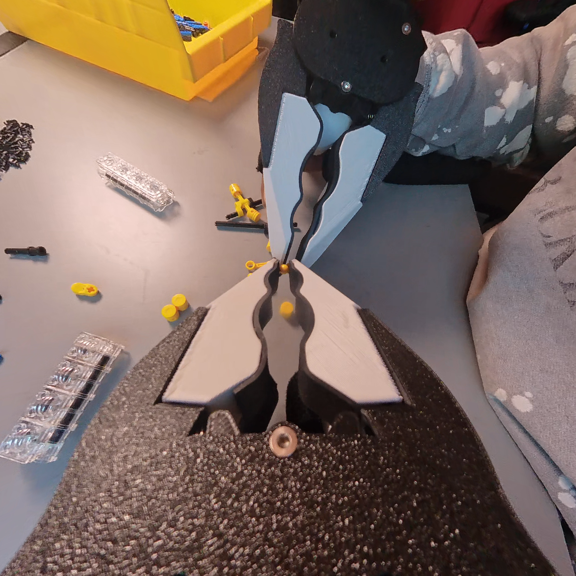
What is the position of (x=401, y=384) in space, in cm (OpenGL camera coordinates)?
(3.2, -2.7, -6.8)

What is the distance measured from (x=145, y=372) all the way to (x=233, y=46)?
1.293ft

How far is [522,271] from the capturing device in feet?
0.61

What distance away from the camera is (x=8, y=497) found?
12.5 cm

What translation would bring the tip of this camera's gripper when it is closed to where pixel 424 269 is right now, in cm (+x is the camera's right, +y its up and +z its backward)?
(13.0, 0.3, -7.8)

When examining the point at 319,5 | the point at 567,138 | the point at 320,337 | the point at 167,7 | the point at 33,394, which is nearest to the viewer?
the point at 320,337

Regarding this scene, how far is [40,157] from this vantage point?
227mm

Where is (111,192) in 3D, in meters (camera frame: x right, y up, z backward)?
(-0.162, 0.087, -0.221)

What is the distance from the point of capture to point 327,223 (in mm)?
149

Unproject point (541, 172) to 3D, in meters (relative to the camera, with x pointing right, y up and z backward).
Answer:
(0.344, 0.157, -0.328)

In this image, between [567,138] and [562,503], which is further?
[567,138]

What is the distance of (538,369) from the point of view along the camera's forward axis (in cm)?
16.1

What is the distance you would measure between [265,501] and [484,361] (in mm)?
207

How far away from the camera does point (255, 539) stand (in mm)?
40

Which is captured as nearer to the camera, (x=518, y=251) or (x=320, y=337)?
(x=320, y=337)

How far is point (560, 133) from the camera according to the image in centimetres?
24.8

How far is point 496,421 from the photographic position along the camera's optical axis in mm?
176

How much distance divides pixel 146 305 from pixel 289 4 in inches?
25.49

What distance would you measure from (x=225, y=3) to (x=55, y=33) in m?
0.22

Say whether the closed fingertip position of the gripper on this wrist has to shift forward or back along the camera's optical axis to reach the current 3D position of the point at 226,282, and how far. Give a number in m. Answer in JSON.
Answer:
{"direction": "forward", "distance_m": 0.044}

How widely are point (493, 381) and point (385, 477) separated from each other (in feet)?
0.60

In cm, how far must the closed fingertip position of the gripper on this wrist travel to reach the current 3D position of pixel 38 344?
17.2

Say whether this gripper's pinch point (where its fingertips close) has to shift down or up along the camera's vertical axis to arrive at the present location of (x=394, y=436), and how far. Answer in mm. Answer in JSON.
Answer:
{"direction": "down", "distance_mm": 49}

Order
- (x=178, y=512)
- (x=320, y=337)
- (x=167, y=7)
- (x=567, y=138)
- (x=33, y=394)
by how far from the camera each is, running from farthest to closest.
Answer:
1. (x=567, y=138)
2. (x=167, y=7)
3. (x=33, y=394)
4. (x=320, y=337)
5. (x=178, y=512)

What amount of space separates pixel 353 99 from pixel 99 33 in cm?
31.9

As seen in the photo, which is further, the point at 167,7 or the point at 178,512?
the point at 167,7

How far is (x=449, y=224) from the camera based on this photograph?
262 mm
